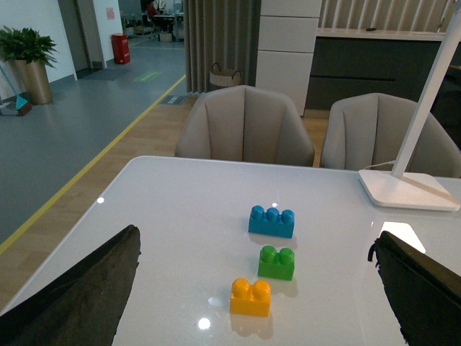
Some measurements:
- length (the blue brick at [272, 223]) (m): 0.09
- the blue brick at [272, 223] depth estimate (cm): 60
